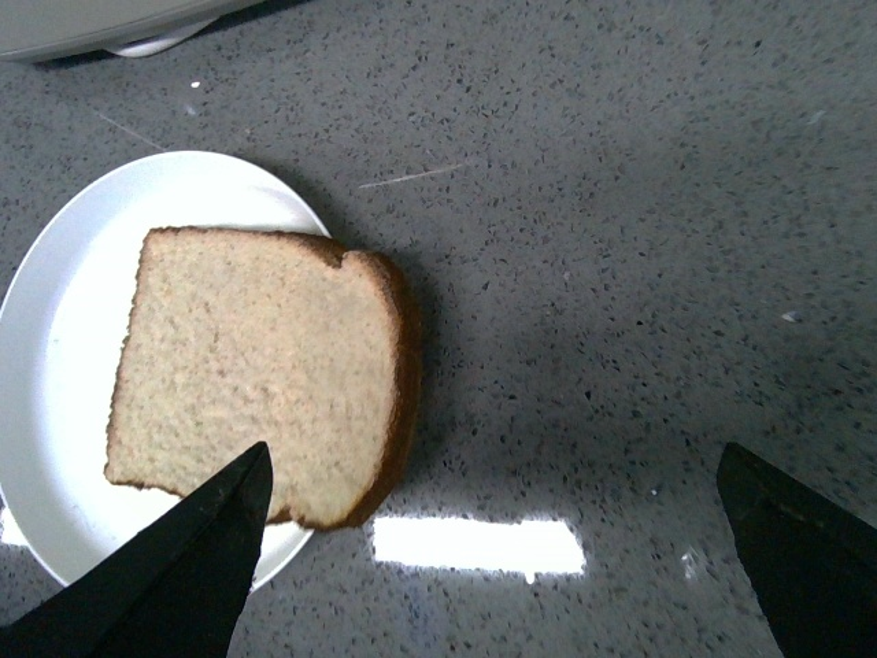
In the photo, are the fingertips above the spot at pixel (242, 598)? Yes.
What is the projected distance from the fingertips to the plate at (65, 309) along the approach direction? About 142 mm along the axis.
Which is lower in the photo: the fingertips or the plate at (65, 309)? The fingertips are lower in the photo.
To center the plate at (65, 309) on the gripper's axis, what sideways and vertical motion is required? It's 179 mm left and 43 mm down in the gripper's frame.
